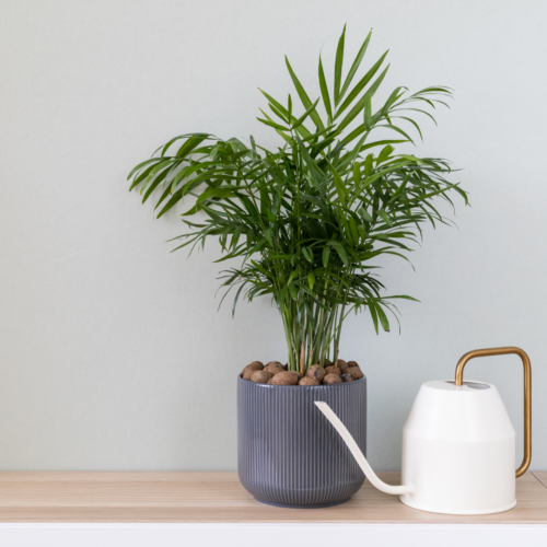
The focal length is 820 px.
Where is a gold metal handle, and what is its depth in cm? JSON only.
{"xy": [525, 393], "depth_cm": 81.8}
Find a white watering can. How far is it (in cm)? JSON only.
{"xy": [455, 445], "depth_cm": 74.6}
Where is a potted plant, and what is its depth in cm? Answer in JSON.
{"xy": [309, 255], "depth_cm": 74.3}
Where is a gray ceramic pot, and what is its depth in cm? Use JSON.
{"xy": [299, 442], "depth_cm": 75.7}
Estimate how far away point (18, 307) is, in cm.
90.6
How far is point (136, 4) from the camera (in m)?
0.896
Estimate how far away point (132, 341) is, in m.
0.906
